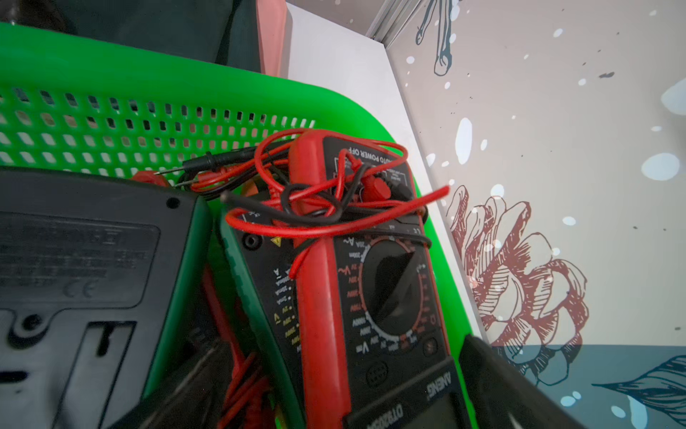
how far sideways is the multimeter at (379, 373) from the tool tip Best guess: 15 millimetres to the right.
